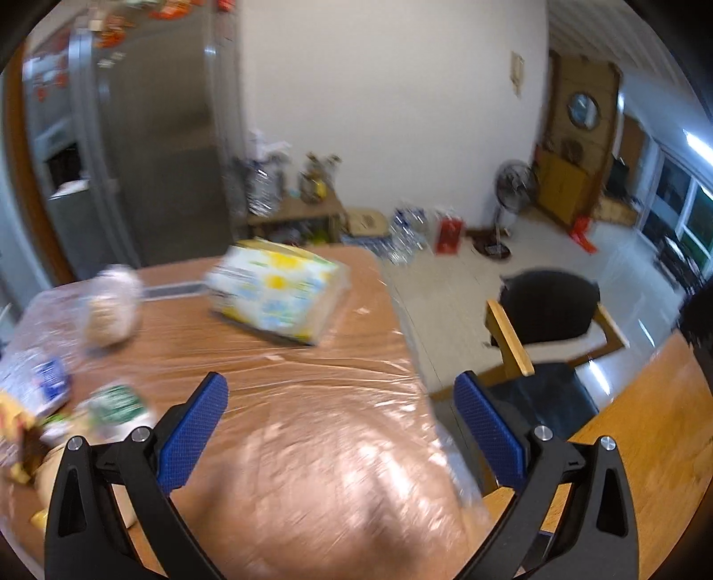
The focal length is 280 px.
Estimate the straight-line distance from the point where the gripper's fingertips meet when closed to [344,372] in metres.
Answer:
0.10

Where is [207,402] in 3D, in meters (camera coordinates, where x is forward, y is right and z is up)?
(0.090, -0.052, -0.038)

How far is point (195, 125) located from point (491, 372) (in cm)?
108.9

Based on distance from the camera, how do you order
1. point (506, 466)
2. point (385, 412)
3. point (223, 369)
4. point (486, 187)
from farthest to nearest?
1. point (486, 187)
2. point (223, 369)
3. point (385, 412)
4. point (506, 466)

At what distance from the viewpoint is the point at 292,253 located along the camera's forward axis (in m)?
0.25

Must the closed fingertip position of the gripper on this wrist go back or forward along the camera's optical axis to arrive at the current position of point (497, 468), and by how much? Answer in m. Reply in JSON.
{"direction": "back", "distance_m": 0.064}

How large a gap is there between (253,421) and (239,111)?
1406 millimetres

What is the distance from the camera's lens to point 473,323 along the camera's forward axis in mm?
1400

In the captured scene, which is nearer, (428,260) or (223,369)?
(223,369)

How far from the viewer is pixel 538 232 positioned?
2.34m

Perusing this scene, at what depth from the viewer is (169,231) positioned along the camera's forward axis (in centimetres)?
85.2

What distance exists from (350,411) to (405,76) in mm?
1702

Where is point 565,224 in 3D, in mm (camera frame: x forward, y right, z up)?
(2335, 2593, 891)

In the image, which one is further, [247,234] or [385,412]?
[247,234]

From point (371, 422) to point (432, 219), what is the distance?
5.977 ft

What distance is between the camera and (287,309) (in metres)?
0.24

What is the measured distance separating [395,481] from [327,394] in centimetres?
8.9

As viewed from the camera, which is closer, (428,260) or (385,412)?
(385,412)

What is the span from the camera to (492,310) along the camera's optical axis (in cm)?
55.7

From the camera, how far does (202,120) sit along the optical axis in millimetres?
633

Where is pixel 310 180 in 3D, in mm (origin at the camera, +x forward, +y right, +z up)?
(1325, -175, 623)

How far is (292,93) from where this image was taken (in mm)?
1139

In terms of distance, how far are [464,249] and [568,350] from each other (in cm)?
109.4

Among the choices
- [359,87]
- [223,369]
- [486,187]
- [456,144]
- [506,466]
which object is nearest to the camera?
[506,466]

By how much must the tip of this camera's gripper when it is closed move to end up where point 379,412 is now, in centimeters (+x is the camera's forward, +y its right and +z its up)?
(7.4, 2.7, -5.1)

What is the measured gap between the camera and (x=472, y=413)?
0.09 meters

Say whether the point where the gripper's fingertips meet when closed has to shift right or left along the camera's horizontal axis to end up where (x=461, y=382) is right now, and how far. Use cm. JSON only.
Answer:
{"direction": "right", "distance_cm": 4.7}
